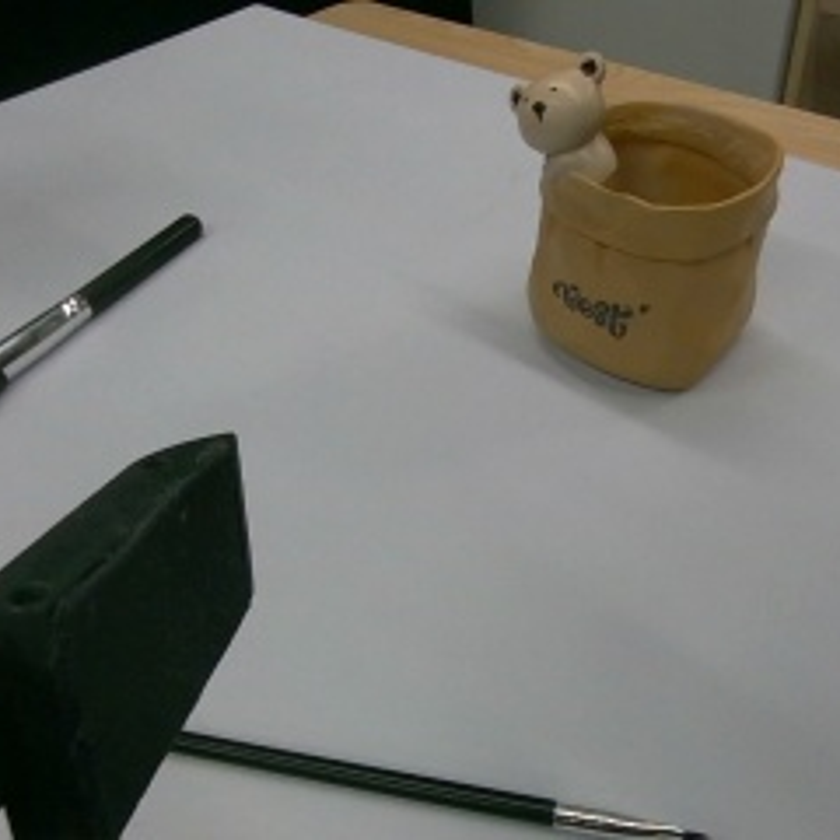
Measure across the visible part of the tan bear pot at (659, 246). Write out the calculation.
True size ≈ 9.5 cm
Edge pixels: (563, 350), (675, 105)
Size in the image = √((675 − 563)² + (350 − 105)²) = 269 px
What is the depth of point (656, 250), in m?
0.234
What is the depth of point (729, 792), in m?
0.183
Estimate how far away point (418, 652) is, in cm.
21.3
